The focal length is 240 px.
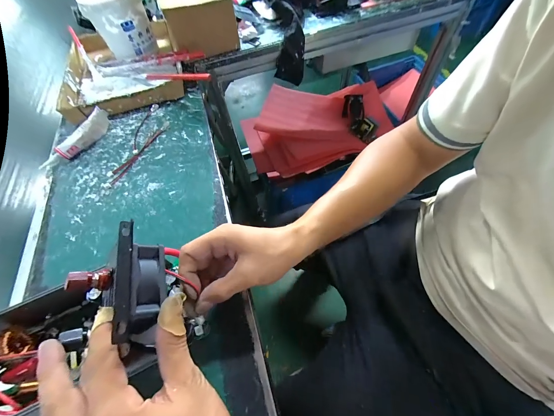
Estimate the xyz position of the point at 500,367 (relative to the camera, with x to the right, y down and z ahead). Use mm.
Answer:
(276, 196, 296)

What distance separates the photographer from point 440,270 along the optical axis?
1.094ft

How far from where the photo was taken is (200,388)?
0.164 metres

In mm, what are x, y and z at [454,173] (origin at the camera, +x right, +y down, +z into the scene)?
(304, -60, 410)

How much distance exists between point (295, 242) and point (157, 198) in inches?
9.36

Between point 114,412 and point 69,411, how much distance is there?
0.128 ft

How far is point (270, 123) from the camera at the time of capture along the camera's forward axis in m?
1.023

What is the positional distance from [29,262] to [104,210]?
0.360ft

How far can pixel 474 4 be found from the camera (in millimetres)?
618

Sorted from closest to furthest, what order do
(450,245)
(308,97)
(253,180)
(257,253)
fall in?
(257,253) → (450,245) → (308,97) → (253,180)

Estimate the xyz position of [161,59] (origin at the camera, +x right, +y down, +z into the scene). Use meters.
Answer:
(-0.257, -0.332, 0.535)

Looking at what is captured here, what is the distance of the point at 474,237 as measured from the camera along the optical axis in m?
0.290

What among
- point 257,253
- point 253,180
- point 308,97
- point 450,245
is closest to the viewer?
point 257,253

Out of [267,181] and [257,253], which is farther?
[267,181]

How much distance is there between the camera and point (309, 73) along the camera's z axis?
5.026 feet

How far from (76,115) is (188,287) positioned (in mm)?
458

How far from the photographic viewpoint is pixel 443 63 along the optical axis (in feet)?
2.398

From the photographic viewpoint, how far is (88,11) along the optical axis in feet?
1.678

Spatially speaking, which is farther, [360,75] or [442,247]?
[360,75]

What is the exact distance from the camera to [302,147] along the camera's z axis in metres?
0.956

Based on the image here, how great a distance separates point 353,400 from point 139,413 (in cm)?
34.8

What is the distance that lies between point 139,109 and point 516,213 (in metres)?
0.623

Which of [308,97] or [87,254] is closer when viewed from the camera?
[87,254]
